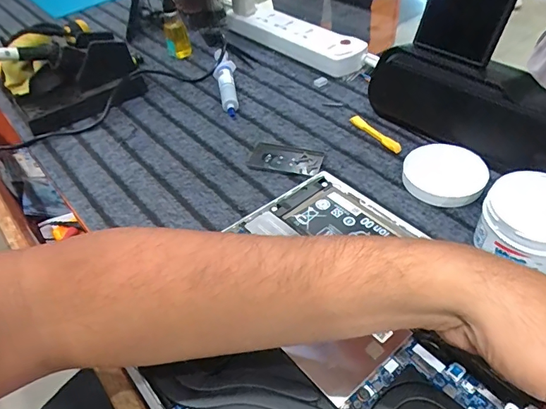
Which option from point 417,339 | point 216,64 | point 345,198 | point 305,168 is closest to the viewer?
point 417,339

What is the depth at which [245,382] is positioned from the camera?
285 millimetres

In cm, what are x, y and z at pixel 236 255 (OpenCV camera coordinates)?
(-2.0, 2.8, 22.9)

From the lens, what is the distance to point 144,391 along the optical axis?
0.968 feet

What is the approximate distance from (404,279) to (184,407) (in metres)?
0.171

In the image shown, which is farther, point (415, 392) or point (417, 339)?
point (417, 339)

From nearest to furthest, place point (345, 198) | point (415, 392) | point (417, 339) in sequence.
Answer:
point (415, 392), point (417, 339), point (345, 198)

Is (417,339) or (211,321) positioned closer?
(211,321)

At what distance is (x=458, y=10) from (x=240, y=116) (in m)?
0.269

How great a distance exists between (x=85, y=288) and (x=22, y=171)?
65.3cm

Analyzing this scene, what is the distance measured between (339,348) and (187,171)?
27.3 centimetres

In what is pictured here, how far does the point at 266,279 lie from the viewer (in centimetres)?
22.3

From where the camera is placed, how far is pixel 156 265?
22.7 centimetres

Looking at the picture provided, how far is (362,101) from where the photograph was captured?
556 millimetres

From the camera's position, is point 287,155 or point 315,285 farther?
point 287,155

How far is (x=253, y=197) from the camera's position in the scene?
0.445 metres

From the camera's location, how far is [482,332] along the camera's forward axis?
0.662 feet

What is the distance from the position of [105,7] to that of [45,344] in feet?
2.686

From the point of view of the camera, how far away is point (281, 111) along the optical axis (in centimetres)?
55.1

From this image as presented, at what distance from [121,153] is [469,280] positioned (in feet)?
1.391

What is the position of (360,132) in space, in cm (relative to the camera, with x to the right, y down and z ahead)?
(10.4, -8.5, 51.0)

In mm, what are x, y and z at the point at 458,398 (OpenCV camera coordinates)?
(119, 124, 271)

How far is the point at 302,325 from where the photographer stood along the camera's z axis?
235 millimetres
